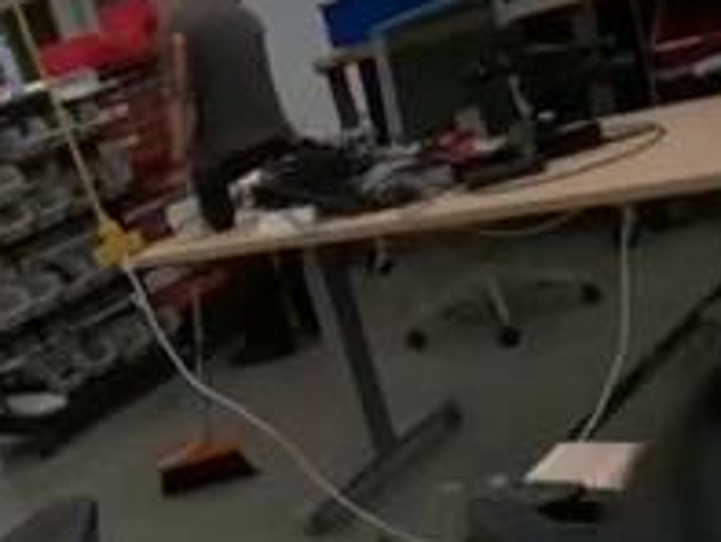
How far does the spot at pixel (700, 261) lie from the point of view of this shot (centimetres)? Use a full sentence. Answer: Measured from the camera, the spot at pixel (700, 261) is 407.3 cm away.
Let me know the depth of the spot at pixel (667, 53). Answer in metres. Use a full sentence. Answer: Relative to the camera, the spot at pixel (667, 53) sits at a depth of 4.134 m.
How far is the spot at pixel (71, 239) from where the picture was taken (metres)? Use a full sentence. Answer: The estimated depth of the spot at pixel (71, 239) from the camera is 4.164 m.
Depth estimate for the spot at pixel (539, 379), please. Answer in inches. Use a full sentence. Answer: The distance from the camera to the spot at pixel (539, 379) is 137.3 in.
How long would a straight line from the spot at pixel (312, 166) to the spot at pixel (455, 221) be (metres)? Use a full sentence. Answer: The 3D distance between the spot at pixel (312, 166) and the spot at pixel (455, 221) comes to 0.649 m.
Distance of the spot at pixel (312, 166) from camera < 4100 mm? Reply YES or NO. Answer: YES
